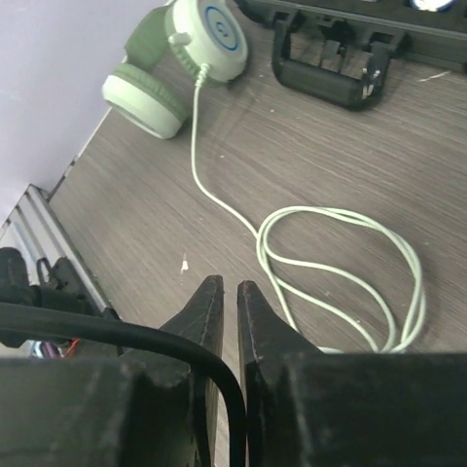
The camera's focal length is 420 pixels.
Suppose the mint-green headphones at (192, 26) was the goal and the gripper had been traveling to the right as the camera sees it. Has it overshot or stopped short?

Overshot.

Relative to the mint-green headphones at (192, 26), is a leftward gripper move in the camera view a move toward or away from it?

Toward.

